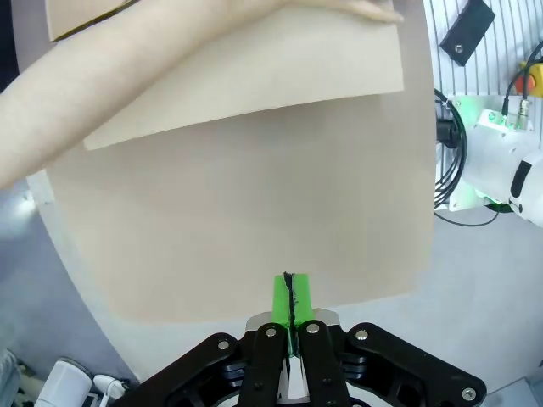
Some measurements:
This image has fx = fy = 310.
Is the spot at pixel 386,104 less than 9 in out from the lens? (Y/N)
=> N.
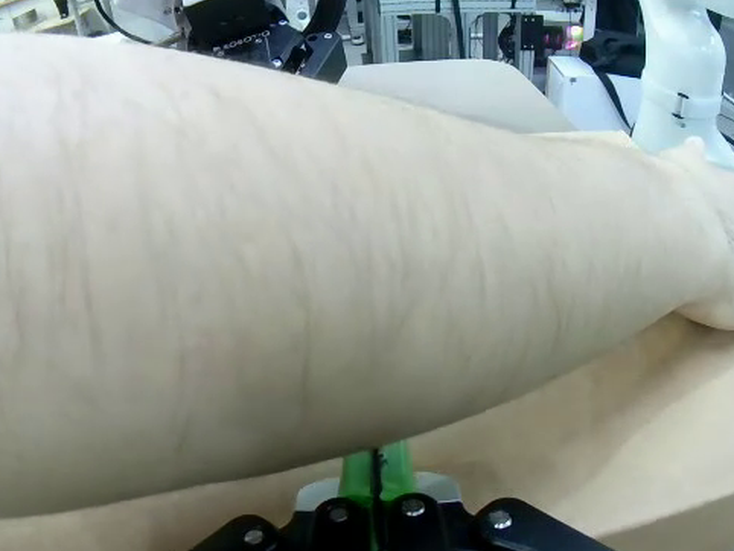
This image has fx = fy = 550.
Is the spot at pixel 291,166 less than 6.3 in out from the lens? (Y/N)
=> Y.
